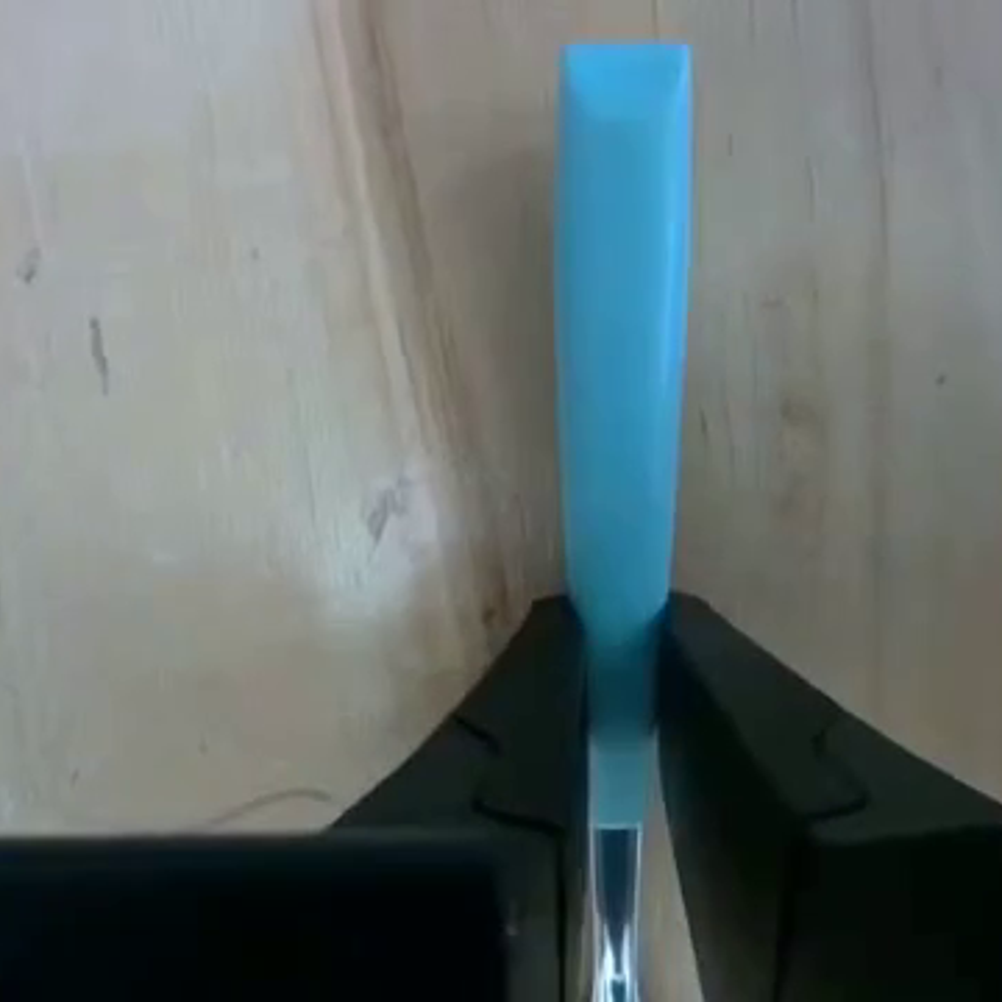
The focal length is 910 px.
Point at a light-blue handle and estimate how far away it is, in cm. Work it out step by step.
Position in the image: (624, 82)
Endpoints: (560, 435), (677, 435)
Apparent span = 677 − 560 = 117 px
Actual span ≈ 1.1 cm
Distance from the camera = focal length × actual span ÷ apparent span = 910 × 1.1 ÷ 117 = 8.6 cm
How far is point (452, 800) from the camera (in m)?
0.062
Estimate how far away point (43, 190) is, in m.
0.092
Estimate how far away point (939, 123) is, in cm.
9.1
